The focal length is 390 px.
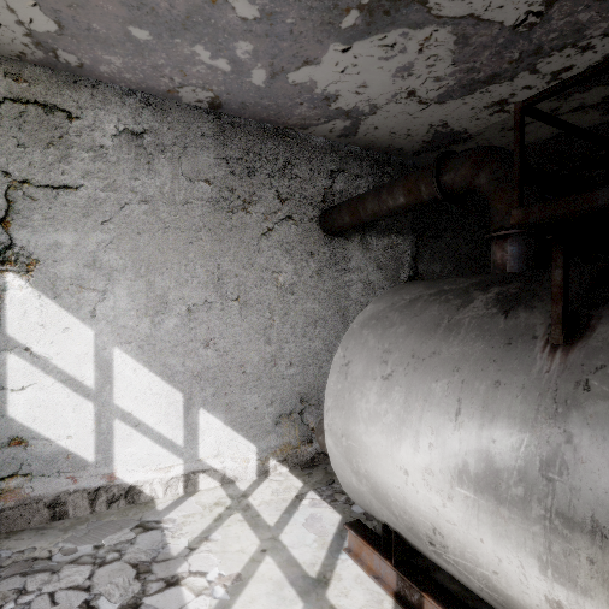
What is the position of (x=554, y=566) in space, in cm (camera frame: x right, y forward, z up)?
(164, 244, -172)

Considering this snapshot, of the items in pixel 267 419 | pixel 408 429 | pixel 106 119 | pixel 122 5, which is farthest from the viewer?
pixel 267 419

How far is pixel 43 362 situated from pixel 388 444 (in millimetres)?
5222

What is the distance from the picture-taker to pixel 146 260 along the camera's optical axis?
21.5 feet

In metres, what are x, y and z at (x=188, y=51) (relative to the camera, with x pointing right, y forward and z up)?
(-1.63, 5.56, 3.54)

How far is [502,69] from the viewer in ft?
19.3

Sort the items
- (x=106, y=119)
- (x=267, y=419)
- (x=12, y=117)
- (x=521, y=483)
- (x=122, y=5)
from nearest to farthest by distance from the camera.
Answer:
1. (x=521, y=483)
2. (x=122, y=5)
3. (x=12, y=117)
4. (x=106, y=119)
5. (x=267, y=419)

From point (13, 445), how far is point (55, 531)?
1.40m

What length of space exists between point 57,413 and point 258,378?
3308 millimetres

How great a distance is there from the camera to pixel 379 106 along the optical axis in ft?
22.9

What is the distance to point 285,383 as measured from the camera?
305 inches

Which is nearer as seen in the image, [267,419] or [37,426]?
[37,426]

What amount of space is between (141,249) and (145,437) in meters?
3.18

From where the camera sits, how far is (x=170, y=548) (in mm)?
5177

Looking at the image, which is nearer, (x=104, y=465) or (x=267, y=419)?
(x=104, y=465)

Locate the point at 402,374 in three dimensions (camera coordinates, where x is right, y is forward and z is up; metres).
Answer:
(1.00, 3.89, -0.73)

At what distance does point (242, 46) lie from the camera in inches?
214

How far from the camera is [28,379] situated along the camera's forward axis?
575 centimetres

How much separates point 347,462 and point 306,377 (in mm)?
3444

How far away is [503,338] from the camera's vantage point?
10.5 feet

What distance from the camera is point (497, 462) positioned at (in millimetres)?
2810

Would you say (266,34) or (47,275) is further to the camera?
(47,275)

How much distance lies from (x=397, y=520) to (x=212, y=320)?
4.52 meters
